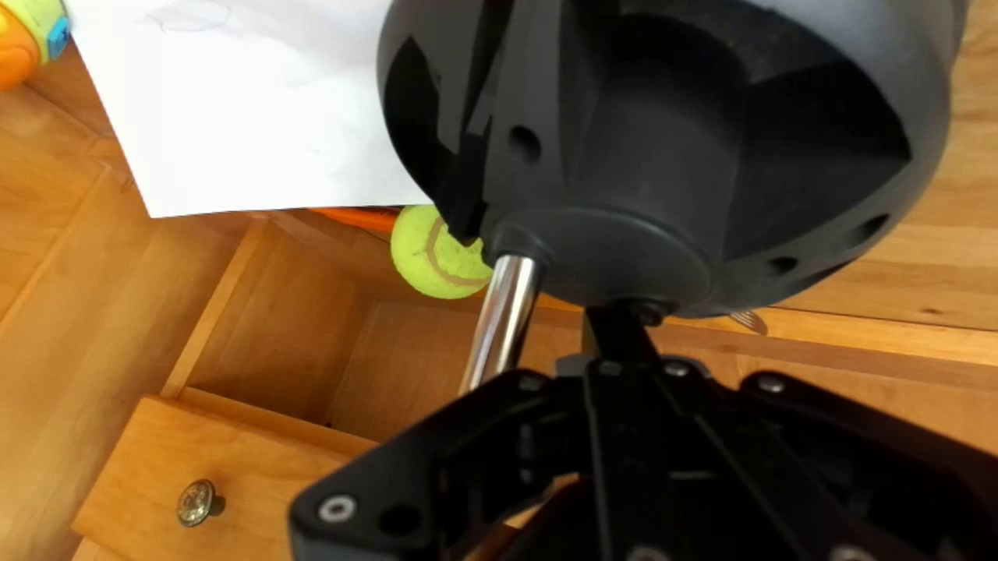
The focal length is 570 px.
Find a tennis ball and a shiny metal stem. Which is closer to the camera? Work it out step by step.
Tennis ball: at (441, 267), depth ~ 30.1 cm
Shiny metal stem: at (511, 297), depth ~ 15.8 cm
Depths: 15.8 < 30.1
Answer: shiny metal stem
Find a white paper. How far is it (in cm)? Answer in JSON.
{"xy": [234, 79], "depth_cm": 27.7}
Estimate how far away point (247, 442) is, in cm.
30.2
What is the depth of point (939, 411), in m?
0.330
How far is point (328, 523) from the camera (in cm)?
8.3
